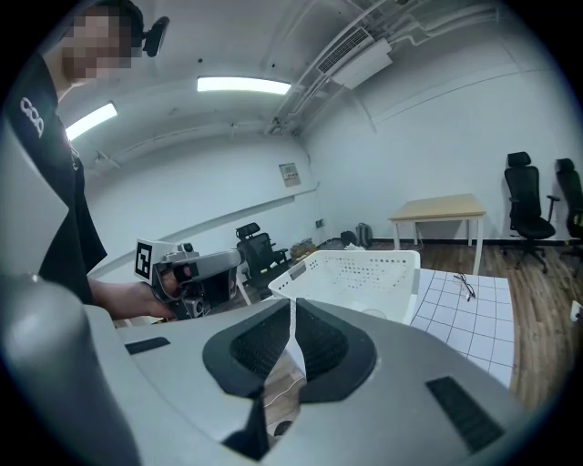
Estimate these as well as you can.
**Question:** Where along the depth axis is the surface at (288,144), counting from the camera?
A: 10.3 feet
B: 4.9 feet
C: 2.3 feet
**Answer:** A: 10.3 feet

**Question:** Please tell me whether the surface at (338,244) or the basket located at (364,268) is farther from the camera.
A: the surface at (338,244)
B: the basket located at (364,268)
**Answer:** A: the surface at (338,244)

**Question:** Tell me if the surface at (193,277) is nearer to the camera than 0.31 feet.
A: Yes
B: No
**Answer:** B: No

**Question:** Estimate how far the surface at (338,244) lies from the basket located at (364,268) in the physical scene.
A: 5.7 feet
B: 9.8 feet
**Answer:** B: 9.8 feet

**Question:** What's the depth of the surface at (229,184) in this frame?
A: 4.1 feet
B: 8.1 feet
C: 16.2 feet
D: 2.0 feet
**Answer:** B: 8.1 feet

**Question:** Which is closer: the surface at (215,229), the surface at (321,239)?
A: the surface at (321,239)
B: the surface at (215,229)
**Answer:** B: the surface at (215,229)

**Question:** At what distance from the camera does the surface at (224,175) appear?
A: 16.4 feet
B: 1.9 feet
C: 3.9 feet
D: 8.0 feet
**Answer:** D: 8.0 feet

